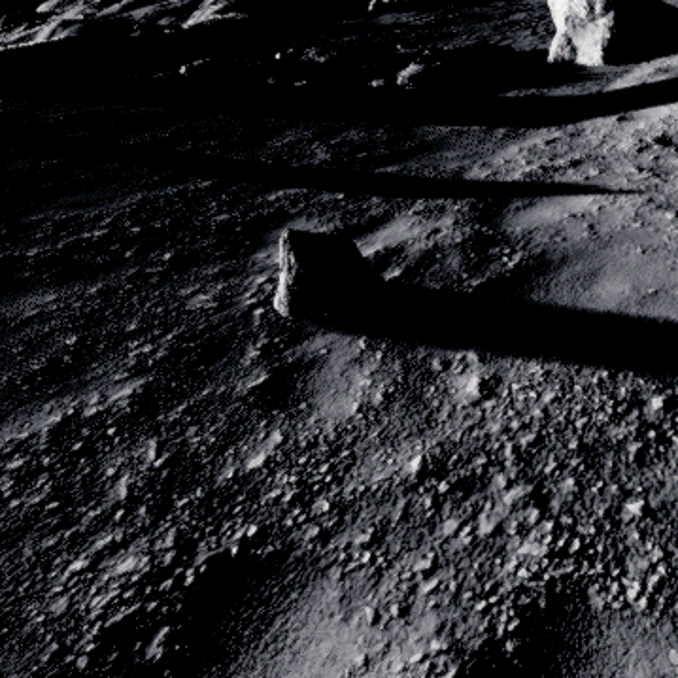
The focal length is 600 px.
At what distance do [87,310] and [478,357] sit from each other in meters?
2.85

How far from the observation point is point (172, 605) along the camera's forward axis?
229cm

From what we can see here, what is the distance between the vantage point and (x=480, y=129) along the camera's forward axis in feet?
26.2

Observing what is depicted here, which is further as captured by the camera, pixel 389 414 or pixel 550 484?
pixel 389 414

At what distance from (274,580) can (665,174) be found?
15.5 feet

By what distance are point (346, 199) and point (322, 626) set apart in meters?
4.68

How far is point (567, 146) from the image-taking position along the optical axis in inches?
256

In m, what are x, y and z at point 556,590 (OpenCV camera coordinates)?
(0.72, 0.82, 1.91)

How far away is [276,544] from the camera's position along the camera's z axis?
2.41 m

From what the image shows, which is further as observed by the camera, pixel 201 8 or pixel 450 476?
pixel 201 8

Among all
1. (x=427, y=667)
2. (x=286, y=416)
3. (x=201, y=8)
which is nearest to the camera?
(x=427, y=667)

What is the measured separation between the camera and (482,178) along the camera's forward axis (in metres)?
6.00

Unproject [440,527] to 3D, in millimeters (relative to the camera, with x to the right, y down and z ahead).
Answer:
(397, 703, 2258)

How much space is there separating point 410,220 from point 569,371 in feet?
8.95

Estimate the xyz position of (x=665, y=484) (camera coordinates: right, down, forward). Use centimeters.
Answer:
(124, 55, 213)

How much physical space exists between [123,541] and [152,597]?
348mm

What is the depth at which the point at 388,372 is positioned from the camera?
3.22 m

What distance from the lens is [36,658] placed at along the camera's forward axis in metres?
2.22

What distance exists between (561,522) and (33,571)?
6.55ft

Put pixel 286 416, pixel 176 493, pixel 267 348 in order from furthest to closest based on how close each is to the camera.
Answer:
1. pixel 267 348
2. pixel 286 416
3. pixel 176 493

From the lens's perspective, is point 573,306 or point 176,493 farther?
point 573,306

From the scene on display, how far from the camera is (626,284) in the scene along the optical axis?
11.3ft

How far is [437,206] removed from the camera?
5.44 meters
